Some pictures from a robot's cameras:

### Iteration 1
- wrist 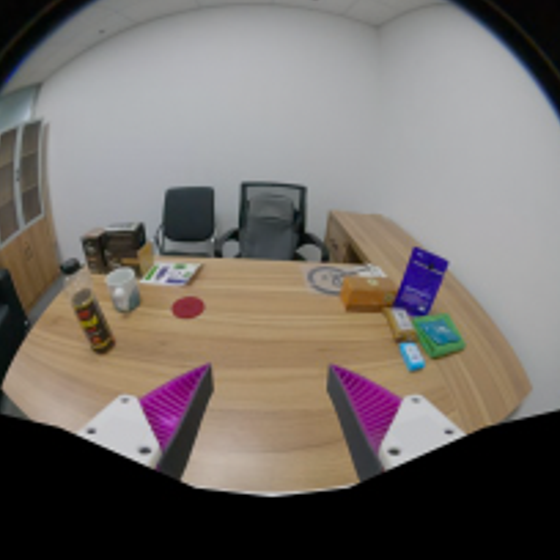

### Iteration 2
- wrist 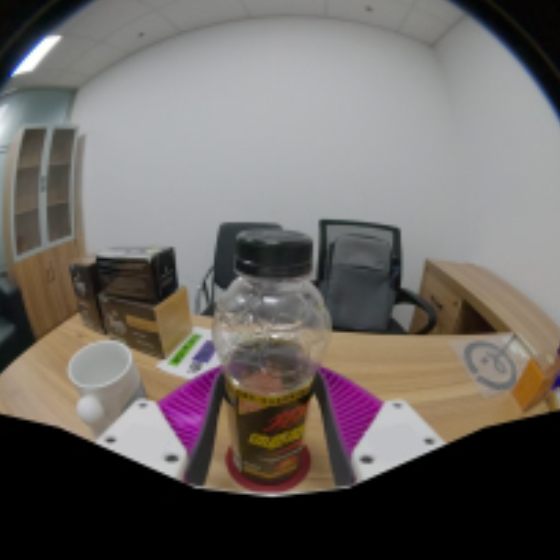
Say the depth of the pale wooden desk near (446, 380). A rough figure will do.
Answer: approx. 299 millimeters
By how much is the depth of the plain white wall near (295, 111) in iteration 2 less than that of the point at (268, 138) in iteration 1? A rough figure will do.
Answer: 327 millimeters
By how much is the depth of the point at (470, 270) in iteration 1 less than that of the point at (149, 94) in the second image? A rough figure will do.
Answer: 413 millimeters
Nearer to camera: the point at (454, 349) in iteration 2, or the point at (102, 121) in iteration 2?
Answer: the point at (454, 349) in iteration 2
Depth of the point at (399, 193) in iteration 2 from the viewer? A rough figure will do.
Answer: approx. 1324 millimeters
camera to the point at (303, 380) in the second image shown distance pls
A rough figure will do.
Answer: approx. 120 millimeters
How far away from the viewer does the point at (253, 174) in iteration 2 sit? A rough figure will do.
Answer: approx. 1416 millimeters
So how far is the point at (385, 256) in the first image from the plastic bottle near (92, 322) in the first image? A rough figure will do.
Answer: approx. 1081 millimeters
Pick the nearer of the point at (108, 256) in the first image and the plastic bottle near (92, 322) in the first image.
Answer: the plastic bottle near (92, 322) in the first image
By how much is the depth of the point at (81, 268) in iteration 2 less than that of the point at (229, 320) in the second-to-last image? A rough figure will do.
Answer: 248 millimeters
